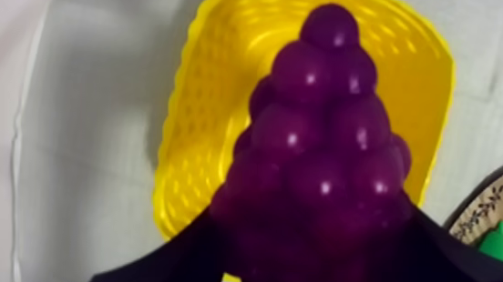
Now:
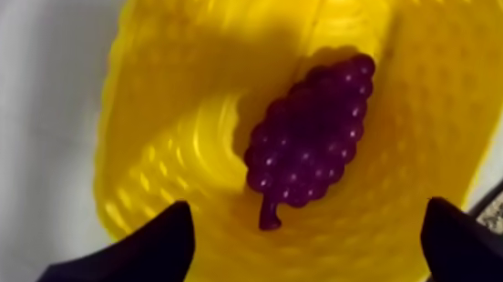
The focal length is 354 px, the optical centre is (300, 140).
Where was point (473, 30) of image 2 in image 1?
[420, 73]
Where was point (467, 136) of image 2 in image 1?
[420, 151]
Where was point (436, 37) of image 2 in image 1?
[397, 81]
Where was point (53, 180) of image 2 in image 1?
[99, 209]
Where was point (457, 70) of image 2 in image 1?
[412, 104]
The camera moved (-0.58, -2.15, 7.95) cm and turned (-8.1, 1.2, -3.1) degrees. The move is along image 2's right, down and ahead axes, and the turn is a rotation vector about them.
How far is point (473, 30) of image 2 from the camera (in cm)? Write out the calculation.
Match in image 1: (420, 73)
Lens distortion: too large to triangulate
Depth by eye ≈ 18.0 cm
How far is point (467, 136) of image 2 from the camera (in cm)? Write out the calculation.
Match in image 1: (420, 151)
Lens distortion: too large to triangulate
Depth by eye ≈ 17.9 cm
